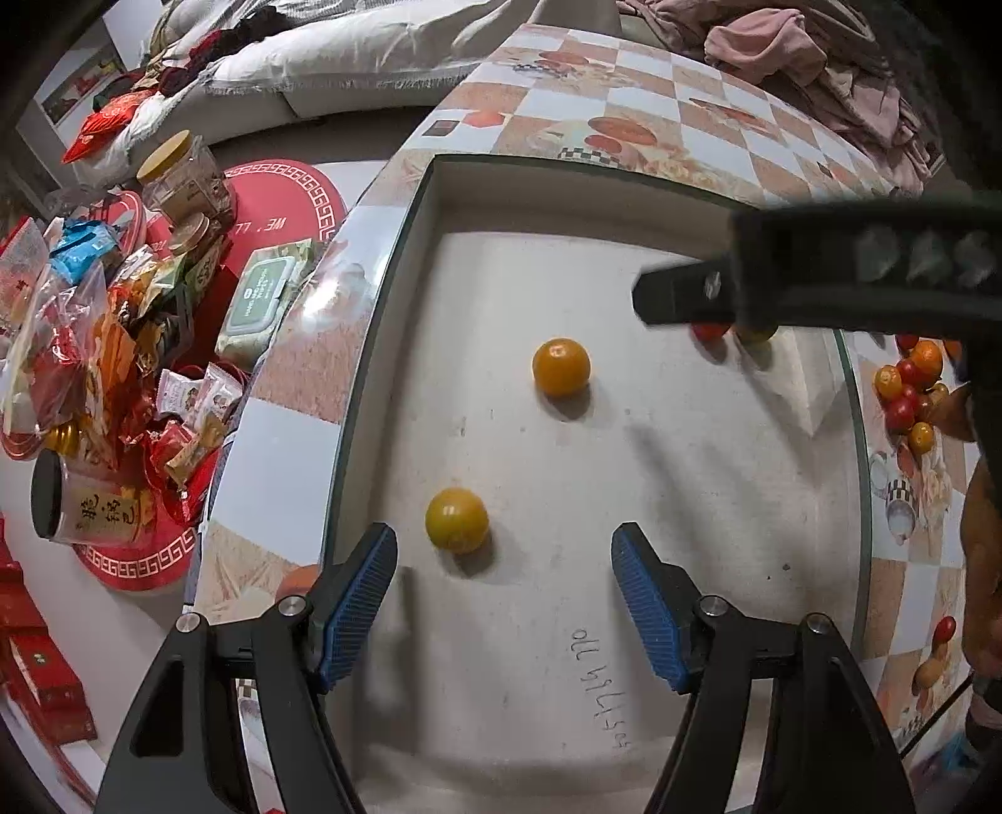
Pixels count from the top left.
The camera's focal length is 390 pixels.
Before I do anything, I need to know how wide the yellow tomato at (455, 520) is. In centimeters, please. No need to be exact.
2 centimeters
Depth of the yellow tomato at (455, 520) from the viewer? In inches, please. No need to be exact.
5 inches
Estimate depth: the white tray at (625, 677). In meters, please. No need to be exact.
0.12 meters
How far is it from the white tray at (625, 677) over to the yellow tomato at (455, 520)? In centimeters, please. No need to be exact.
9 centimeters
